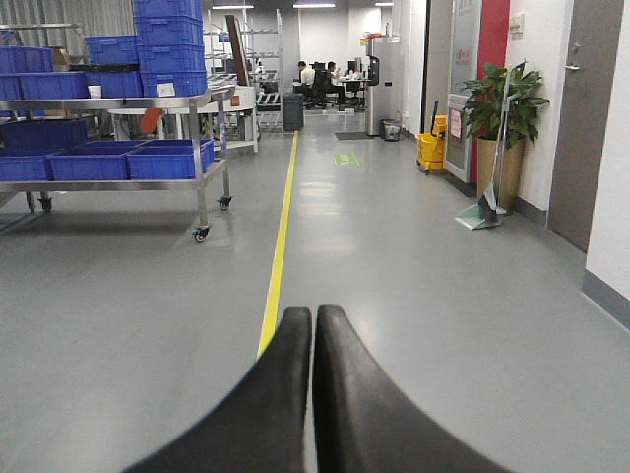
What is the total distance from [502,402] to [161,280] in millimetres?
1699

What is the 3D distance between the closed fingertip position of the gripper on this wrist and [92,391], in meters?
1.605

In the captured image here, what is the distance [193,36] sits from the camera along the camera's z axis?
9.877 feet

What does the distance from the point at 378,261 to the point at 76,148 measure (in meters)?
2.164

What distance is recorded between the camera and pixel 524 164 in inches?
135.08

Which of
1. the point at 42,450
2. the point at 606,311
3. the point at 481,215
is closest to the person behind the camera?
the point at 42,450

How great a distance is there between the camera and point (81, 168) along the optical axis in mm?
2995

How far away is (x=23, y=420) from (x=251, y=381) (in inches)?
69.98

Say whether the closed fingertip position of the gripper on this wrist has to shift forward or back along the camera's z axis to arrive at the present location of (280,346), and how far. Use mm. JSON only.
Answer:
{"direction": "back", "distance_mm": 23}

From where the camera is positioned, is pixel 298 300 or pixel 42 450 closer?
pixel 42 450

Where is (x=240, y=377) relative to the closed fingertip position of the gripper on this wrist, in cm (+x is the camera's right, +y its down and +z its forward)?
(-26.1, 52.4, 159.8)

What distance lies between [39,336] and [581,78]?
116.66 inches

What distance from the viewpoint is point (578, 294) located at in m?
2.296

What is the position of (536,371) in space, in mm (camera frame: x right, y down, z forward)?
(784, 533, 1736)

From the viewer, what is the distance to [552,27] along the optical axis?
305.3 centimetres

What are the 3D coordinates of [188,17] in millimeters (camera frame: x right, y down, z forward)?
(-753, -1212, 2923)

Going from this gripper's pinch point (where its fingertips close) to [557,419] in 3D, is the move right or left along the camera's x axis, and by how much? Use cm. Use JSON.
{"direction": "right", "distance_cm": 74.0}

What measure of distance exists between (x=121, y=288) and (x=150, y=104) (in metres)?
1.070

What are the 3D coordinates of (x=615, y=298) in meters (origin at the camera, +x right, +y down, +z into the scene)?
(1.263, 0.327, 2.065)

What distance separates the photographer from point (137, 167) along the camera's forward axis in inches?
118.48

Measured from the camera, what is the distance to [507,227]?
3.214 meters

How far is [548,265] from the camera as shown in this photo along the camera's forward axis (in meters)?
2.613

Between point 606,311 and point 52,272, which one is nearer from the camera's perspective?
point 606,311

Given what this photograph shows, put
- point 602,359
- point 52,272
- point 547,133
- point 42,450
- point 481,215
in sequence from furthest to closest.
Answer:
point 481,215 → point 547,133 → point 52,272 → point 602,359 → point 42,450

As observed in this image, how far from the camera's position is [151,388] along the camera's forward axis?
150.2cm

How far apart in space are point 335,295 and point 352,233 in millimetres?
906

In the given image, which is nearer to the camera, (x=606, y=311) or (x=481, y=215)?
(x=606, y=311)
